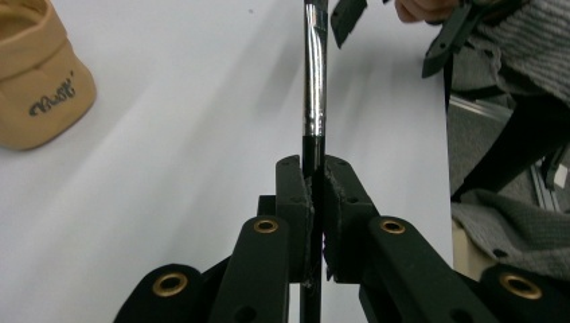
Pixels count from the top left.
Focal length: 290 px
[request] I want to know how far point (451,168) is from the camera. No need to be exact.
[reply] 1144mm
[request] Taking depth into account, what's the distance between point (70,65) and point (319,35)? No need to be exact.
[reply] 196mm
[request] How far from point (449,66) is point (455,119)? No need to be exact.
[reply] 1097mm
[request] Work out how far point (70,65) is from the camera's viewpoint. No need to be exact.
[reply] 202mm
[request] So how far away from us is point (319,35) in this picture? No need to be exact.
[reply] 93mm
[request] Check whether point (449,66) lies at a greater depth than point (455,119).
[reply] No
